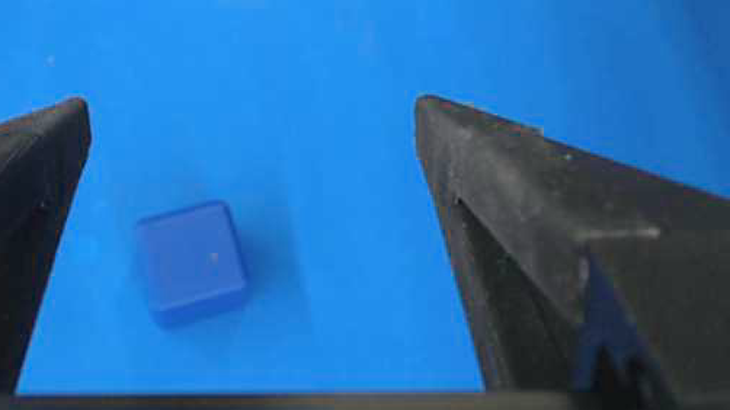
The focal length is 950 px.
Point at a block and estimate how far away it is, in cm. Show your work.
Location: (189, 263)
Edges: (142, 277), (240, 250)
Span in pixels = sqrt((240 - 142)^2 + (277 - 250)^2) = 102 px
Physical span ≈ 4.0 cm
Depth = focal length * physical span / span in pixels = 950 * 4.0 / 102 = 37.3 cm
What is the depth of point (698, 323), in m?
0.078
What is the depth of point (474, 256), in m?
0.129
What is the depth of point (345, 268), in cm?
42.5
